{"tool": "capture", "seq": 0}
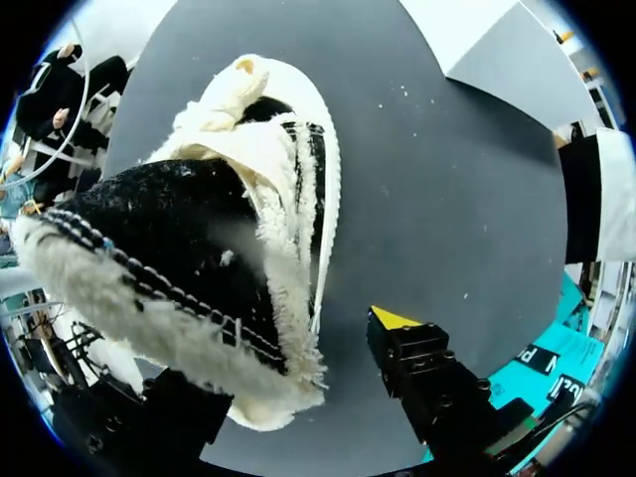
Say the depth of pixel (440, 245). 149 millimeters.
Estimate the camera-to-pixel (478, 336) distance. 156 millimeters.
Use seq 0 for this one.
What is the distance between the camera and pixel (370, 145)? 144 millimeters.
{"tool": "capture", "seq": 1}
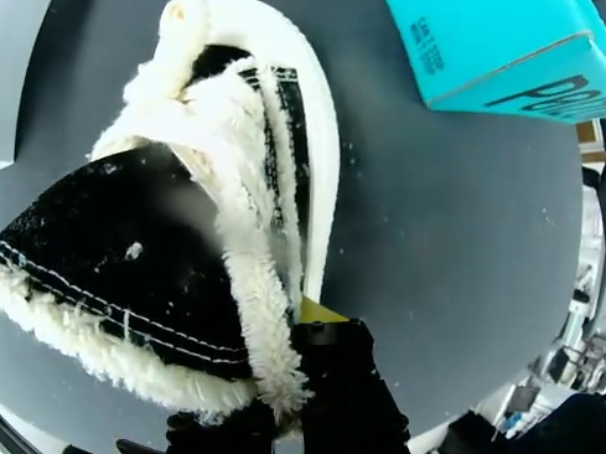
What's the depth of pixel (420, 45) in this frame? 154 millimeters.
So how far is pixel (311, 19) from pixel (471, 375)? 415 millimeters.
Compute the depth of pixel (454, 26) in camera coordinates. 113 millimeters.
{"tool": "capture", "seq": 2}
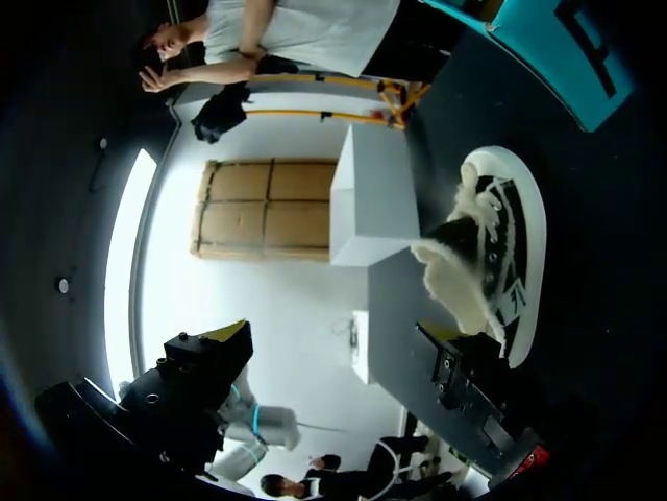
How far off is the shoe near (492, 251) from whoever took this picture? 150 millimeters.
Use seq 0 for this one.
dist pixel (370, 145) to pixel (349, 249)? 80 millimeters.
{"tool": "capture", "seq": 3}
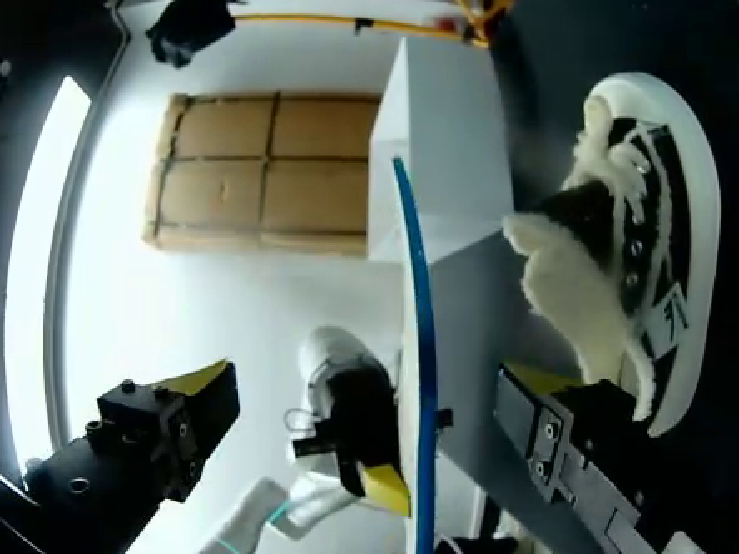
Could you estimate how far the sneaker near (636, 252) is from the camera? 142 millimeters.
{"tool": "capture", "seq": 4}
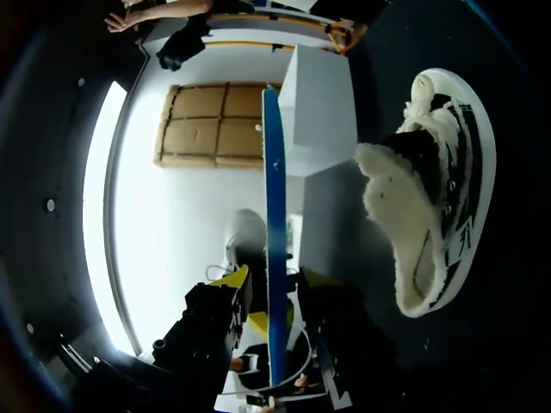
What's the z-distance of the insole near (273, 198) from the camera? 80 millimeters.
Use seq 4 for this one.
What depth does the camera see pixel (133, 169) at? 1409 millimeters.
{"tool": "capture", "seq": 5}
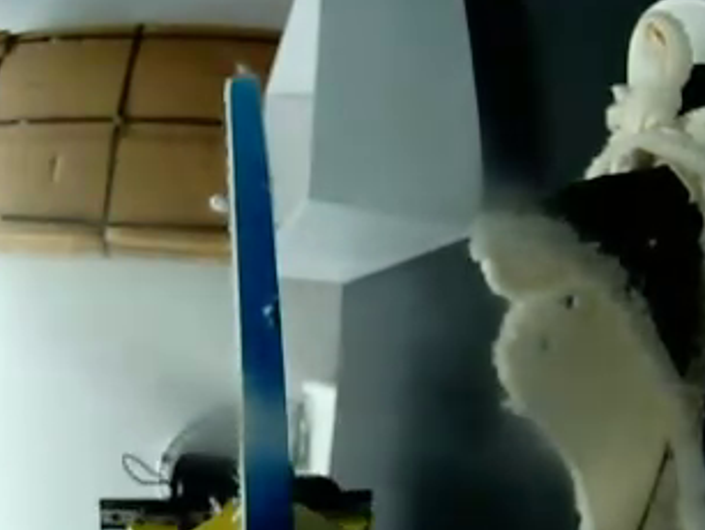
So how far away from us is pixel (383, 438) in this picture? 513 millimeters.
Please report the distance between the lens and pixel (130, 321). 1389 millimeters.
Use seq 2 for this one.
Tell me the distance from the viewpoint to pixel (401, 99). 1689 millimeters.
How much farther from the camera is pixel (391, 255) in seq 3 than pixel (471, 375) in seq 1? 450 millimeters.
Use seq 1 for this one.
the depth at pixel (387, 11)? 168 millimeters.
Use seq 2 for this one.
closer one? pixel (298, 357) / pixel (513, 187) Pixel (513, 187).
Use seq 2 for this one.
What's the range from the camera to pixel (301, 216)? 1546 millimeters.
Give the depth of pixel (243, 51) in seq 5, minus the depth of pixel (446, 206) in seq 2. 1158 millimeters.
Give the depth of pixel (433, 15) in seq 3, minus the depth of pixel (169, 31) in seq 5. 227 millimeters.
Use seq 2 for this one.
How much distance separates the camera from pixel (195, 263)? 1516 millimeters.
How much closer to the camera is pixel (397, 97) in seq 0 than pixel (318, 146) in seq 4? 187 millimeters.
